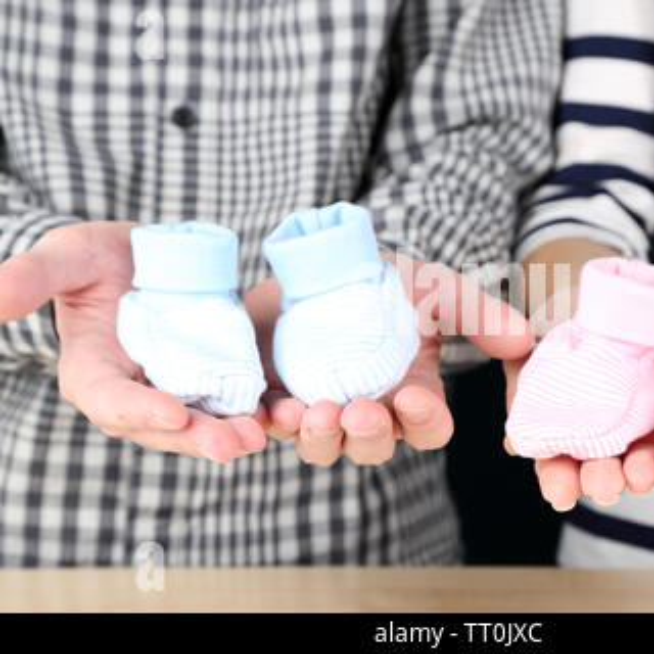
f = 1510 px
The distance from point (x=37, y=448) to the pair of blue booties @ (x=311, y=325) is ten inches.
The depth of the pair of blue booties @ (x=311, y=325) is thirty inches.
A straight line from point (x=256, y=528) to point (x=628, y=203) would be twelve inches long.
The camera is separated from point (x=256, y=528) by thirty-seven inches.
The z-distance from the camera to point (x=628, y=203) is thirty-nine inches.
